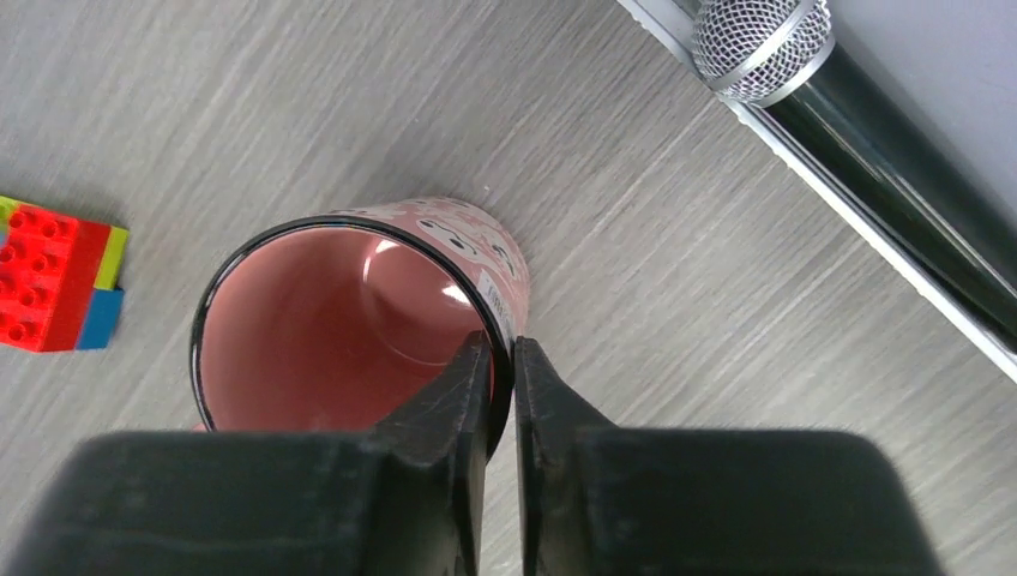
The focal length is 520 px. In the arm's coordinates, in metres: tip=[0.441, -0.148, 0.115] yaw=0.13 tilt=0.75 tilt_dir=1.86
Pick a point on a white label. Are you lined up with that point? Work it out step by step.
White label: pixel (488, 288)
Going straight down, the gripper lands at: (535, 294)
Error right in the image ≈ -0.002 m
Error up in the image ≈ 0.018 m
Image right, in the arm's axes = (cos(yaw), sin(yaw)) = (cos(0.13), sin(0.13)) = (0.992, 0.130)
Image up, in the arm's axes = (-sin(yaw), cos(yaw)) = (-0.130, 0.992)
Move = error right · image right + error up · image up = -0.002 · (0.992, 0.130) + 0.018 · (-0.130, 0.992) = (-0.004, 0.018) m
Goal = tip + move = (0.441, -0.148) + (-0.004, 0.018) = (0.437, -0.130) m
Length of the move = √((-0.004)² + 0.018²) = 0.018 m
Lined up (within 0.02 m)? 0.018 < 0.02, so yes
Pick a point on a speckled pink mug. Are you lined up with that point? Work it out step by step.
Speckled pink mug: pixel (348, 300)
Going straight down, the gripper lands at: (535, 294)
Error right in the image ≈ -0.065 m
Error up in the image ≈ 0.005 m
Image right, in the arm's axes = (cos(yaw), sin(yaw)) = (cos(0.13), sin(0.13)) = (0.992, 0.130)
Image up, in the arm's axes = (-sin(yaw), cos(yaw)) = (-0.130, 0.992)
Move = error right · image right + error up · image up = -0.065 · (0.992, 0.130) + 0.005 · (-0.130, 0.992) = (-0.065, -0.003) m
Goal = tip + move = (0.441, -0.148) + (-0.065, -0.003) = (0.376, -0.151) m
Length of the move = √((-0.065)² + (-0.003)²) = 0.065 m
Lined up (within 0.02 m)? 0.065 ≥ 0.02, so no
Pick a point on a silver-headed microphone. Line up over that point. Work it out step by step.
Silver-headed microphone: pixel (764, 41)
Going straight down, the gripper lands at: (535, 294)
Error right in the image ≈ 0.089 m
Error up in the image ≈ 0.104 m
Image right, in the arm's axes = (cos(yaw), sin(yaw)) = (cos(0.13), sin(0.13)) = (0.992, 0.130)
Image up, in the arm's axes = (-sin(yaw), cos(yaw)) = (-0.130, 0.992)
Move = error right · image right + error up · image up = 0.089 · (0.992, 0.130) + 0.104 · (-0.130, 0.992) = (0.075, 0.115) m
Goal = tip + move = (0.441, -0.148) + (0.075, 0.115) = (0.516, -0.033) m
Length of the move = √(0.075² + 0.115²) = 0.137 m
Already lined up (within 0.02 m)? 0.137 ≥ 0.02, so no
